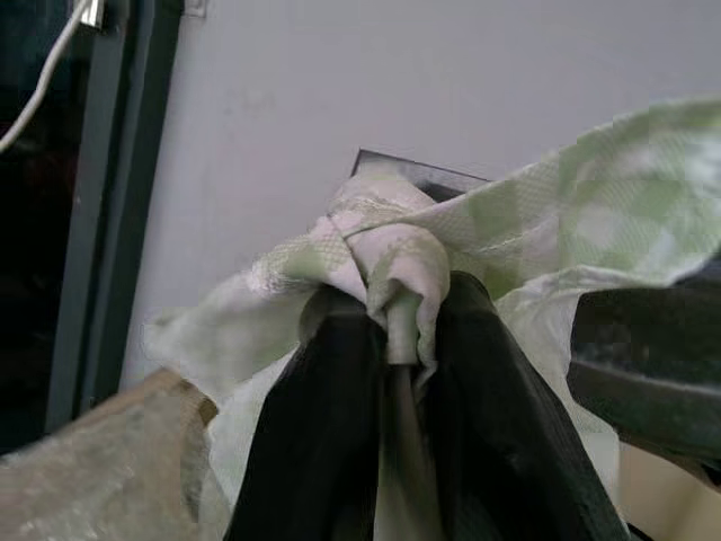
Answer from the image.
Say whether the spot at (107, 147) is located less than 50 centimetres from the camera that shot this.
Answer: no
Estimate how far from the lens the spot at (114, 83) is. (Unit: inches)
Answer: 23.7 inches
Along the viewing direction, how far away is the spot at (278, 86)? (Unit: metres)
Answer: 0.612 metres
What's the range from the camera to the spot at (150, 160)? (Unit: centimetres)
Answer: 65.8 centimetres
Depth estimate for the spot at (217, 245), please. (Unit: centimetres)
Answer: 66.1 centimetres
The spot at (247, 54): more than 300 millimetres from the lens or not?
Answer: yes
